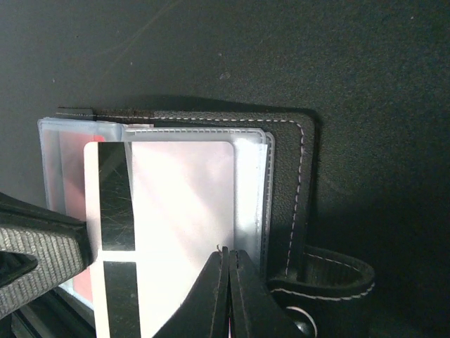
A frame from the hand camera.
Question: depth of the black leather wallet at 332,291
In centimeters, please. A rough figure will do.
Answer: 7 centimetres.

